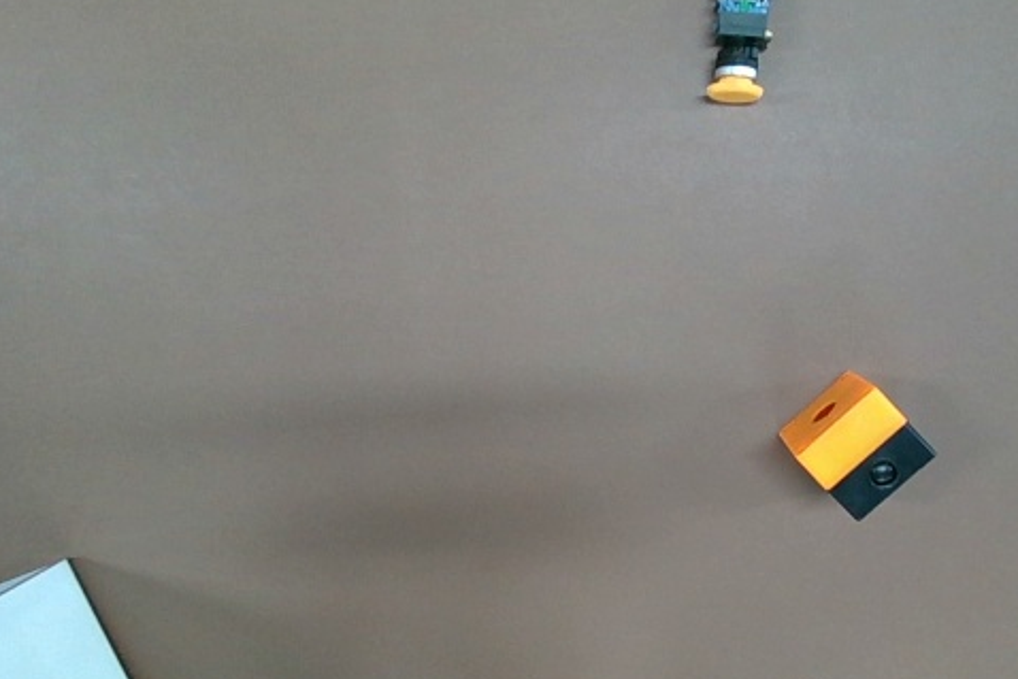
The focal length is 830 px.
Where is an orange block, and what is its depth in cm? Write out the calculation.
Position in the image: (852, 418)
Endpoints: (801, 464), (880, 393)
Span in the image = √((880 − 801)² + (464 − 393)²) = 106 px
True span ≈ 7.1 cm
Depth = focal length × true span ÷ span in the image = 830 × 7.1 ÷ 106 = 55.6 cm
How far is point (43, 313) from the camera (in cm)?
63.6
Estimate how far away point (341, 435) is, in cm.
64.6
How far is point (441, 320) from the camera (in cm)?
62.4
